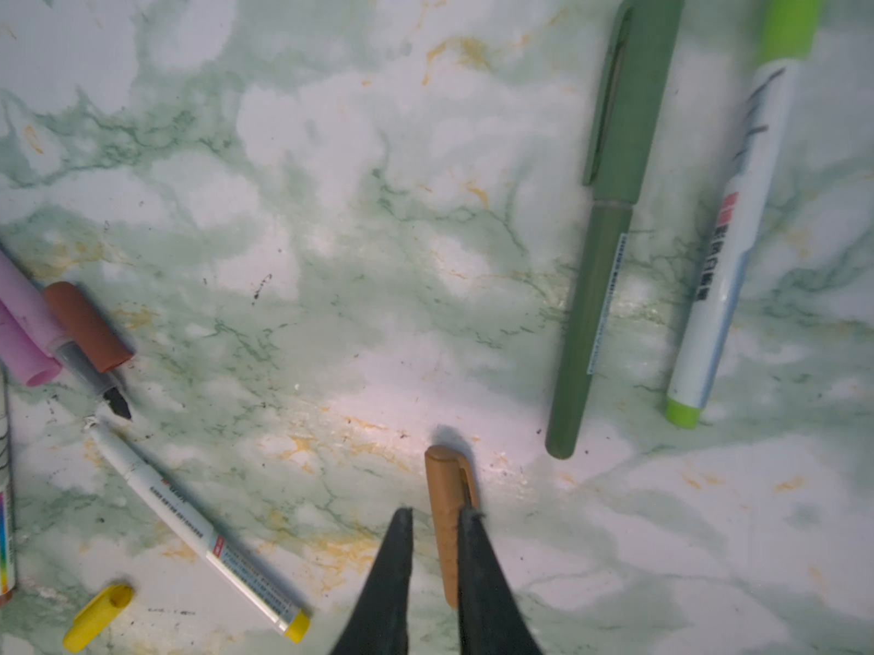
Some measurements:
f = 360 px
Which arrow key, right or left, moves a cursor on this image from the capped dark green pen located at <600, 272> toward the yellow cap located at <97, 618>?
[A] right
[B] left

[B] left

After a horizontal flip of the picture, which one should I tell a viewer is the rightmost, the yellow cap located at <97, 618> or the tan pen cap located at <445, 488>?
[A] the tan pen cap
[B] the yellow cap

[B] the yellow cap

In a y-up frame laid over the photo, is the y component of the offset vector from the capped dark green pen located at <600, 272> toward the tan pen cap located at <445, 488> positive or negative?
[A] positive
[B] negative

[B] negative

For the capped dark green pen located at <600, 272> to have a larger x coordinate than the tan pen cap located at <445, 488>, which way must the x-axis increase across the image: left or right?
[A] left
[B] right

[B] right

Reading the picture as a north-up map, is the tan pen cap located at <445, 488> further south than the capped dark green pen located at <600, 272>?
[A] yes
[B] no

[A] yes

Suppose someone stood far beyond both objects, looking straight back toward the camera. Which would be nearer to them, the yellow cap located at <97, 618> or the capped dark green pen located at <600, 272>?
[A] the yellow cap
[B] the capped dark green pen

[A] the yellow cap

